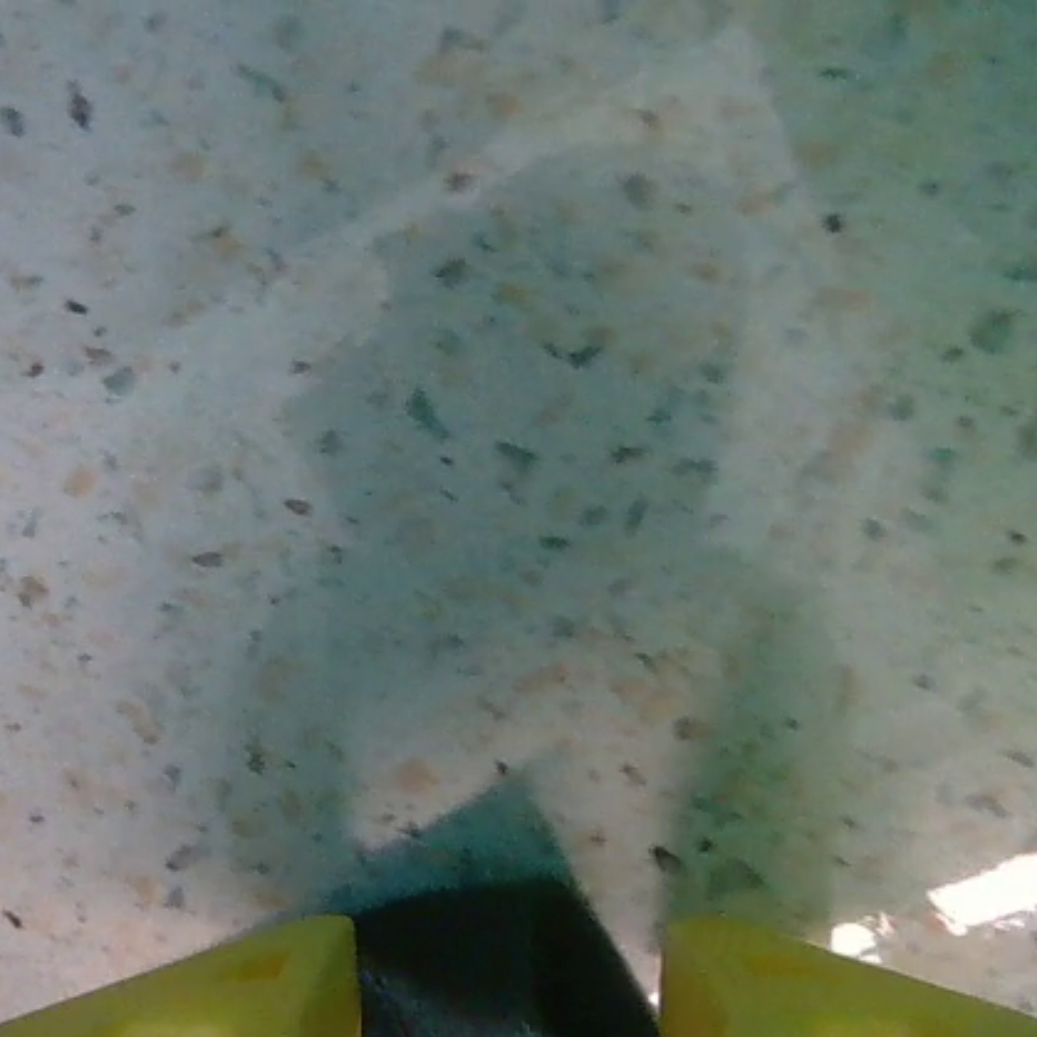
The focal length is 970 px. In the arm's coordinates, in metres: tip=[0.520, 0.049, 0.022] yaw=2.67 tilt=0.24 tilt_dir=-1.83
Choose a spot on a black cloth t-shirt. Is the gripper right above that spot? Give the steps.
Black cloth t-shirt: at (491, 1015)
Going straight down, the gripper lands at: (508, 963)
Offset right in the image: about -0.001 m
Offset up in the image: about -0.005 m
Image right, in the arm's axes = (cos(yaw), sin(yaw)) = (cos(2.67), sin(2.67)) = (-0.891, 0.454)
Image up, in the arm's axes = (-sin(yaw), cos(yaw)) = (-0.454, -0.891)
Move = offset right * image right + offset up * image up = -0.001 * (-0.891, 0.454) + (-0.005) * (-0.454, -0.891) = (0.003, 0.004) m
Target = tip + move = (0.520, 0.049) + (0.003, 0.004) = (0.523, 0.053) m
Distance to move = sqrt(0.003^2 + 0.004^2) = 0.005 m
Lined up (within 0.02 m)? 0.005 < 0.02, so yes
